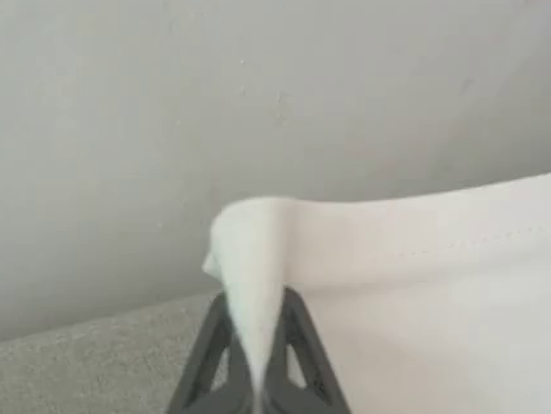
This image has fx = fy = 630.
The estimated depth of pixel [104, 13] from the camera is 8.9 inches.
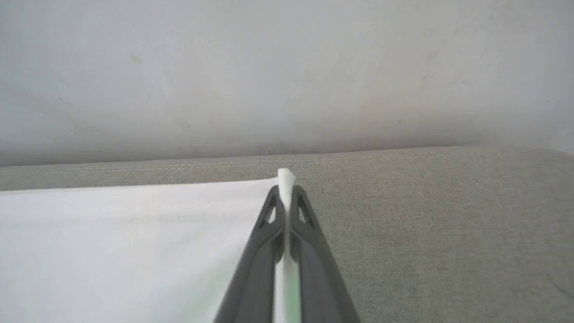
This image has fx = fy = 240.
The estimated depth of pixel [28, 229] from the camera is 8.0 inches.
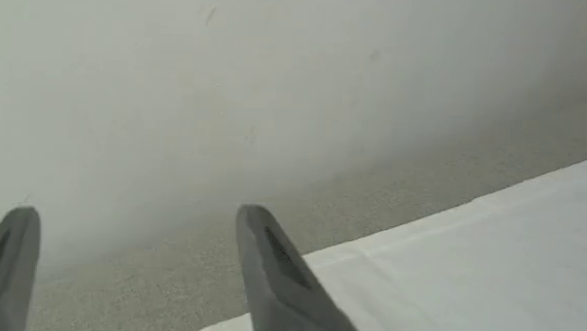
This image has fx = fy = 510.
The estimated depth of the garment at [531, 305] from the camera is 12.9 inches.
